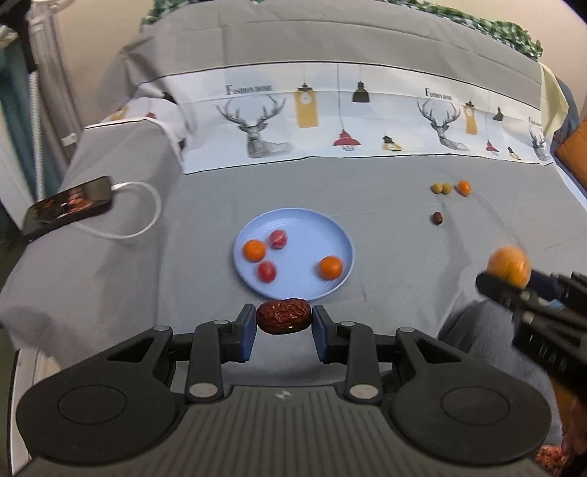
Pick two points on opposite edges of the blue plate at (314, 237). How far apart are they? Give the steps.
Physical size ≈ 20.4 cm
Edge pixels: (233, 250), (354, 257)
Size in pixels = √((354 - 233)² + (257 - 250)²) = 121 px
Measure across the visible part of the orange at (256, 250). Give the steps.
Physical size ≈ 3.8 cm
Edge pixels: (242, 250), (265, 250)
Size in pixels = 265 - 242 = 23 px
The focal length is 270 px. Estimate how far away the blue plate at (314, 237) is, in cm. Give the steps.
Depth = focal length · physical size / size in pixels = 270 · 20.4 / 121 = 45.5 cm
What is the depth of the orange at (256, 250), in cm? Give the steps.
Depth = focal length · physical size / size in pixels = 270 · 3.8 / 23 = 44.6 cm
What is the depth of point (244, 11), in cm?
53.8
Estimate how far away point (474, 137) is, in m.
0.777
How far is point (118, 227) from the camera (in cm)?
33.2
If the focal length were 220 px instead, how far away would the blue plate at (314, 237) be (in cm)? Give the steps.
Depth = focal length · physical size / size in pixels = 220 · 20.4 / 121 = 37.1 cm
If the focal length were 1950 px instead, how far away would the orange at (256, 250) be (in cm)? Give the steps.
Depth = focal length · physical size / size in pixels = 1950 · 3.8 / 23 = 322.2 cm
